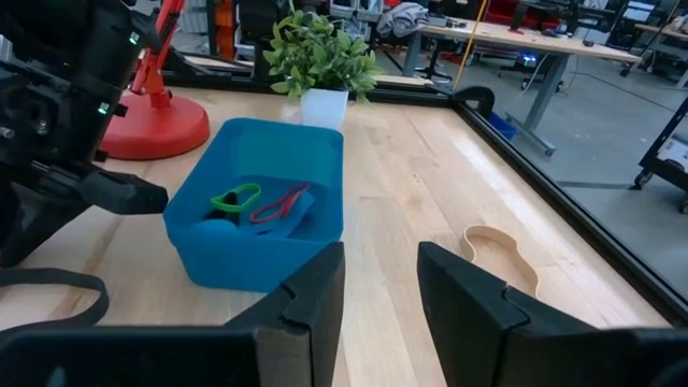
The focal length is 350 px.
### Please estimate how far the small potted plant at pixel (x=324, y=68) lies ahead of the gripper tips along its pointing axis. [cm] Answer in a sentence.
The fingertips would come level with the small potted plant at pixel (x=324, y=68) after a forward move of 38.2 centimeters.

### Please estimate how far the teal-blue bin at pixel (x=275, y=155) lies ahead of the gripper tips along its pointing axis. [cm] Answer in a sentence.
The fingertips would come level with the teal-blue bin at pixel (x=275, y=155) after a forward move of 29.6 centimeters.

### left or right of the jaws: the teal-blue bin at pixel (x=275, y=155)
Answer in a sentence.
In the photo, the teal-blue bin at pixel (x=275, y=155) is found to the left of the gripper.

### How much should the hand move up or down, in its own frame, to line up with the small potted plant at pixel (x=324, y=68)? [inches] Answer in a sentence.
The up/down offset of the small potted plant at pixel (x=324, y=68) from the tool axis, in the gripper's own frame, is 2.1 inches up.

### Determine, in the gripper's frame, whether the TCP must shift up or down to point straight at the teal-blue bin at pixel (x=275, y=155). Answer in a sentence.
For pointing at the teal-blue bin at pixel (x=275, y=155), the required vertical shift in the gripper's frame is down.

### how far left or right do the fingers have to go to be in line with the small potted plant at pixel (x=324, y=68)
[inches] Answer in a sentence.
The lateral shift required before the jaws line up with the small potted plant at pixel (x=324, y=68) is 1.6 inches left.

